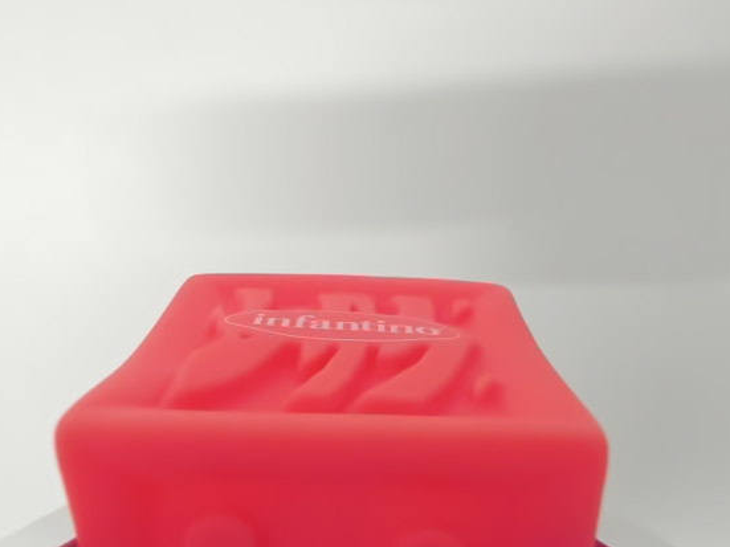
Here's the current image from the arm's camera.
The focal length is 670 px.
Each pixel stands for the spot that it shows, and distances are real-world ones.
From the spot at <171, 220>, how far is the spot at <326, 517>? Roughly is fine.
7 in
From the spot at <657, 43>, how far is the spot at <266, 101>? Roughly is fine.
5 in
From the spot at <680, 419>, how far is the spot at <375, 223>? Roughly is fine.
5 in
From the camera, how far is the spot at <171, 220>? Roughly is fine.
9 in
